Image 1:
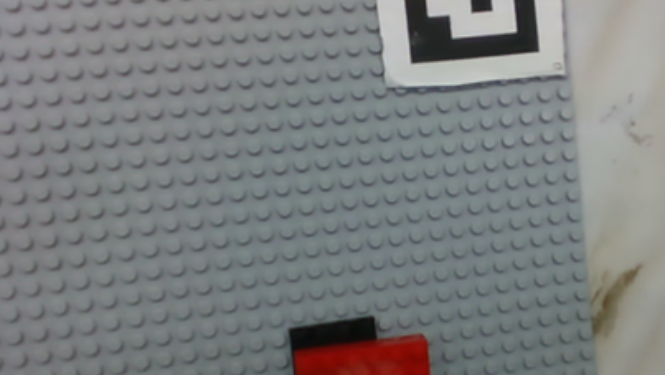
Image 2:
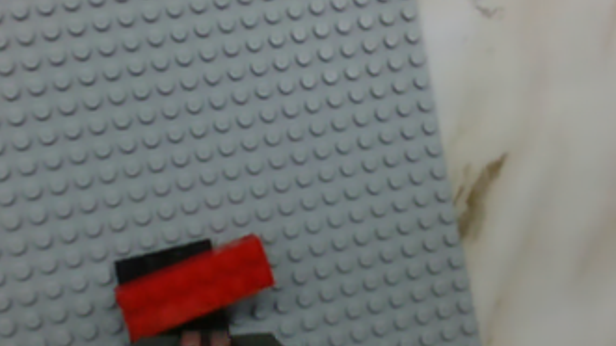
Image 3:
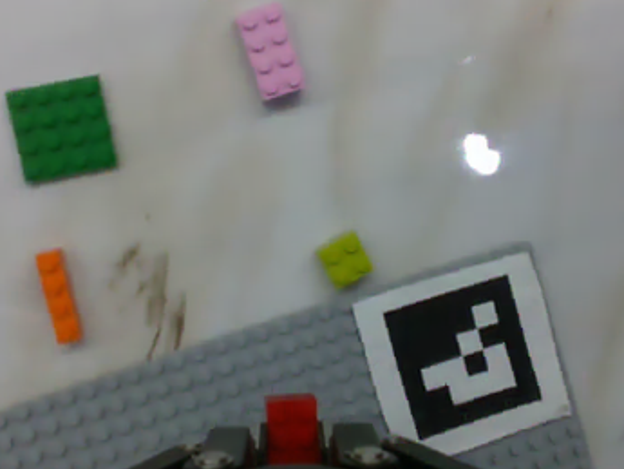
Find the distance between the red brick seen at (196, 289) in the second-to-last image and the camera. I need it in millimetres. 263 mm
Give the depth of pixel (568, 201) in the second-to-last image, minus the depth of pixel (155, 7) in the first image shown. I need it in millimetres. 52 mm
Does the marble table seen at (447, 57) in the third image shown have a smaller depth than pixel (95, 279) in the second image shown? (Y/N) N
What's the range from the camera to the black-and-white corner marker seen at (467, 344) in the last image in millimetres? 312 mm
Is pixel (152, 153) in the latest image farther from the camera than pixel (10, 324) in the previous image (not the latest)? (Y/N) Y
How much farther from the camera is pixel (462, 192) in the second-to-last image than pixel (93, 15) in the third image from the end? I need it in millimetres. 41 mm
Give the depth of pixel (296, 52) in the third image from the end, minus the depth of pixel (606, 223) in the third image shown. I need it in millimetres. -50 mm
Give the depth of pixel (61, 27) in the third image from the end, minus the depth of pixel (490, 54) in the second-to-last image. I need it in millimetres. -40 mm
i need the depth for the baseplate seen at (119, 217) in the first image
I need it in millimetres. 270 mm
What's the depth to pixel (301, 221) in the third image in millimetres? 307 mm
